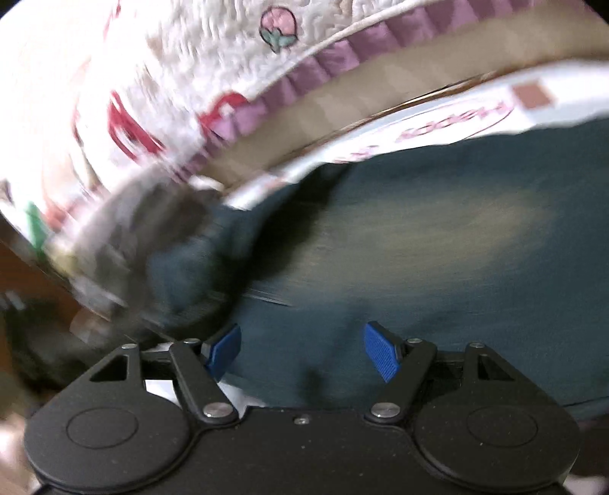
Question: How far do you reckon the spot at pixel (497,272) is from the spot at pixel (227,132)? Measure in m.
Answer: 0.435

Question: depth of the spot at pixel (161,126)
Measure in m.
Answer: 0.520

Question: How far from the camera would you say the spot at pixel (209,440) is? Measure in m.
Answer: 0.047

